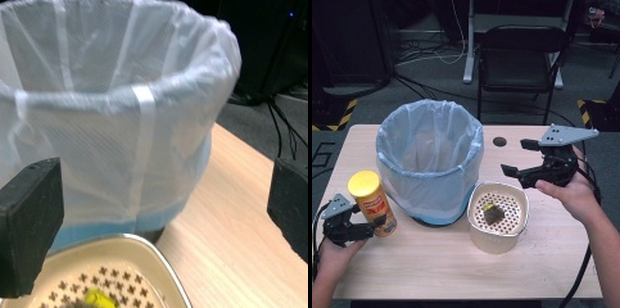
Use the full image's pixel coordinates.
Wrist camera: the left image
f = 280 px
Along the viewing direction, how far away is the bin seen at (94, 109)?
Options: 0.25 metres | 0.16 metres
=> 0.16 metres
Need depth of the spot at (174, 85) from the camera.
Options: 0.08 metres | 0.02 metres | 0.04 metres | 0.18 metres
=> 0.18 metres
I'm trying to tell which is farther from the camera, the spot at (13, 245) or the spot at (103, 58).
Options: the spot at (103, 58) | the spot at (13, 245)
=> the spot at (103, 58)
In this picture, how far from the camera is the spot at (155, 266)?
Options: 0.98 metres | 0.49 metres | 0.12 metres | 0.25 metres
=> 0.25 metres
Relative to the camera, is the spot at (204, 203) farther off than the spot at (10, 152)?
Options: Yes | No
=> Yes
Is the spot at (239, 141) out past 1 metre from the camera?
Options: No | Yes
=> No
